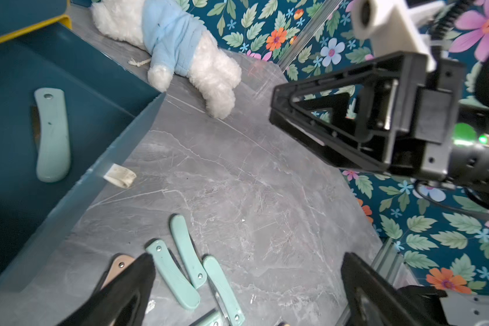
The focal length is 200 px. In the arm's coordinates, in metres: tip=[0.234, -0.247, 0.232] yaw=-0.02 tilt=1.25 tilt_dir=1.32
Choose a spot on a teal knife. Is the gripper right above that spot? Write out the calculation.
Teal knife: pixel (186, 294)
Spot straight below the gripper: (145, 303)
Gap right in the image ~ 0.046 m
Gap up in the image ~ 0.011 m
Image right, in the arm's axes = (cos(yaw), sin(yaw)) = (cos(-0.02), sin(-0.02)) = (1.000, -0.020)
Image up, in the arm's axes = (-sin(yaw), cos(yaw)) = (0.020, 1.000)
Move = gap right * image right + gap up * image up = 0.046 * (1.000, -0.020) + 0.011 * (0.020, 1.000) = (0.046, 0.010) m
New position = tip + move = (0.234, -0.247) + (0.046, 0.010) = (0.280, -0.237) m
Distance to move = sqrt(0.046**2 + 0.010**2) = 0.047 m
Lined up (within 0.02 m)? 0.047 >= 0.02, so no
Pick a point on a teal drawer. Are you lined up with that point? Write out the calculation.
Teal drawer: pixel (77, 69)
Spot straight below the gripper: (145, 303)
Gap right in the image ~ -0.159 m
Gap up in the image ~ 0.185 m
Image right, in the arm's axes = (cos(yaw), sin(yaw)) = (cos(-0.02), sin(-0.02)) = (1.000, -0.020)
Image up, in the arm's axes = (-sin(yaw), cos(yaw)) = (0.020, 1.000)
Move = gap right * image right + gap up * image up = -0.159 * (1.000, -0.020) + 0.185 * (0.020, 1.000) = (-0.155, 0.188) m
New position = tip + move = (0.234, -0.247) + (-0.155, 0.188) = (0.079, -0.059) m
Distance to move = sqrt((-0.155)**2 + 0.188**2) = 0.244 m
Lined up (within 0.02 m)? 0.244 >= 0.02, so no
